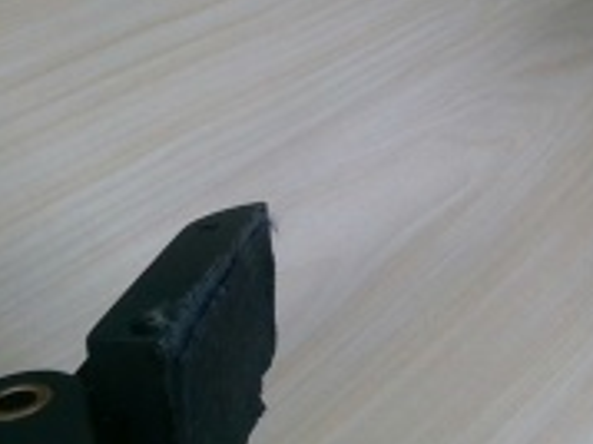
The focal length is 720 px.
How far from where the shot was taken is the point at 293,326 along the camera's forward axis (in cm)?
27.1

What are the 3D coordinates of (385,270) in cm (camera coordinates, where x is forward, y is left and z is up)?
(28.4, -3.6, -1.9)

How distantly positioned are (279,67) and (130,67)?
0.061m

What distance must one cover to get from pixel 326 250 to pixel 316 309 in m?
0.025

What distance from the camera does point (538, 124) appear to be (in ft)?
1.063

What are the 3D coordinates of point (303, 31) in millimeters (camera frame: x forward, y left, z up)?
(335, -4, 88)

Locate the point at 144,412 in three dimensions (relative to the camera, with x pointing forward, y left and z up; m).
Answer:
(0.071, 0.014, -0.018)

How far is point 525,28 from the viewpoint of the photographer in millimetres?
351

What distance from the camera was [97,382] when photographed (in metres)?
0.072

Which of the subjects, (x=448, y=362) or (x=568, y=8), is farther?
(x=568, y=8)

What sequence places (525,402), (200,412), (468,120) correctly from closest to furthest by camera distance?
(200,412) → (525,402) → (468,120)

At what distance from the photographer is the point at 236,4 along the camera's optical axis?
0.338 meters

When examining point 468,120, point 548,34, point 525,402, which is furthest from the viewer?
point 548,34

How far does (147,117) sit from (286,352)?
113mm

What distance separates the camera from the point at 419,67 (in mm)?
332

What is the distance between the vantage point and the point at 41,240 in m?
0.278

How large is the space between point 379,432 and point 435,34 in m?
0.191

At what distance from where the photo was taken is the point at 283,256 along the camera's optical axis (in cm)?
28.3

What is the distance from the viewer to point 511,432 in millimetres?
258

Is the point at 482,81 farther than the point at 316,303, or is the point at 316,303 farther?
the point at 482,81

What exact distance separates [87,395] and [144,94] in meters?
0.253

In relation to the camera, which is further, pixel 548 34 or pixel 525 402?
pixel 548 34

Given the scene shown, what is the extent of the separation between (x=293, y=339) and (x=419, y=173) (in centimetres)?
9.1
